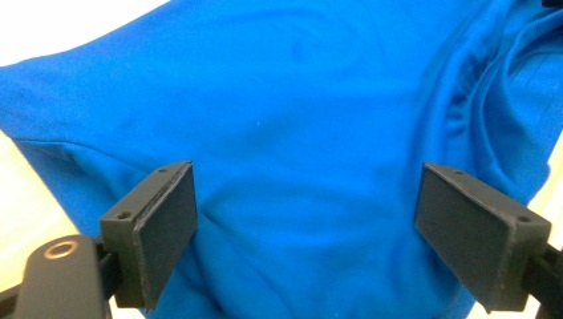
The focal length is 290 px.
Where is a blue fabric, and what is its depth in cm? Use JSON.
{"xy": [311, 95], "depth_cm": 13.6}
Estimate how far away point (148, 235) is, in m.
0.07
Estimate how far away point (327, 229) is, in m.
0.10
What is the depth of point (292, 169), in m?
0.11
